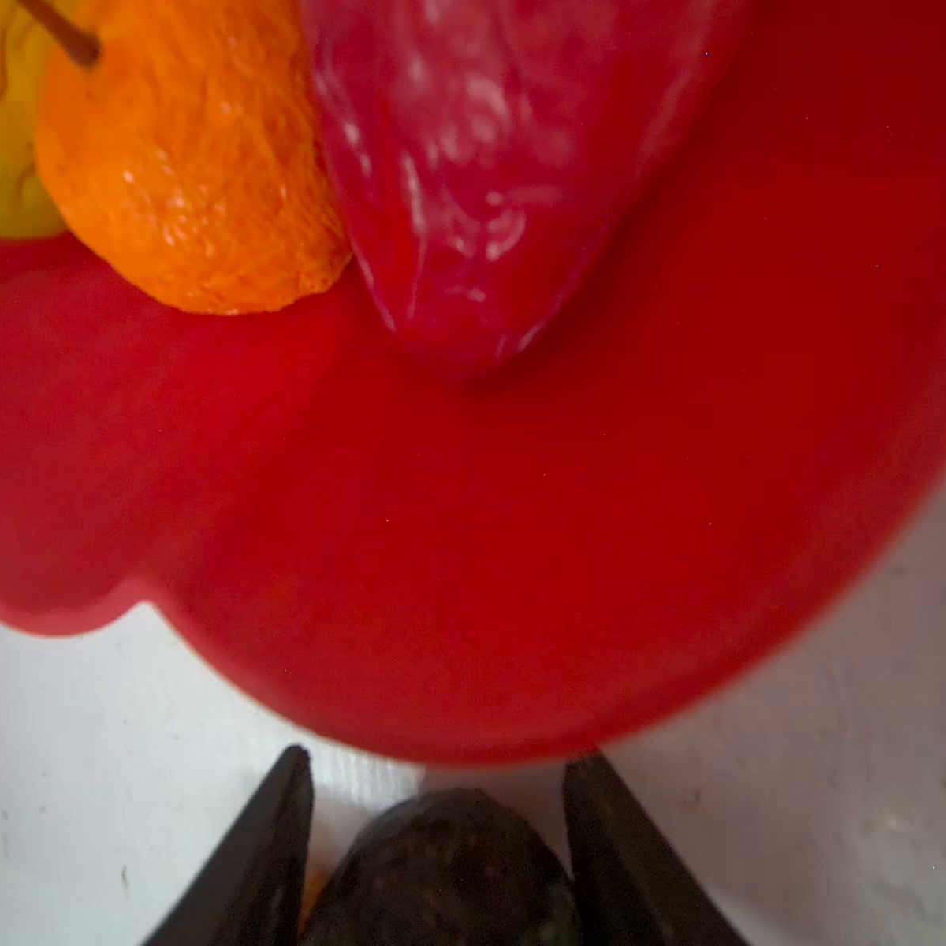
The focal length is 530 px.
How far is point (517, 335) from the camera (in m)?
0.068
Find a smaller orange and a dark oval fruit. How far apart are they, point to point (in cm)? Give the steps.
Smaller orange: pixel (180, 165), depth ~ 8.0 cm
Dark oval fruit: pixel (448, 872), depth ~ 7.5 cm
Difference in the image plane ~ 10.4 cm
Depth difference = 8.0 - 7.5 = 0.5 cm
Straight-line distance = sqrt(difference in the image plane**2 + depth difference**2) = sqrt(10.4**2 + 0.5**2) = 10.4 cm
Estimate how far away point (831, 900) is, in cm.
8.3
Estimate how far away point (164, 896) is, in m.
0.157
